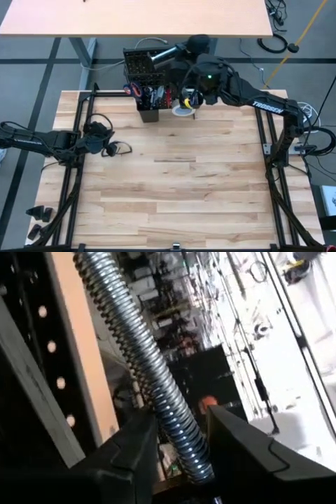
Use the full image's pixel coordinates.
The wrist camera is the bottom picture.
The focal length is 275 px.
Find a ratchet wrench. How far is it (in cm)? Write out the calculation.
Pixel: (136, 348)
Edges: (122, 353), (153, 337)
Span in the image = √((153 − 122)² + (353 − 337)²) = 35 px
Physical span ≈ 1.2 cm
Depth = focal length × physical span ÷ span in the image = 275 × 1.2 ÷ 35 = 9.4 cm
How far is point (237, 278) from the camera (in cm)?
326.7
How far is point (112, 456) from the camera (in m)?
0.064
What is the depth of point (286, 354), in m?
2.933
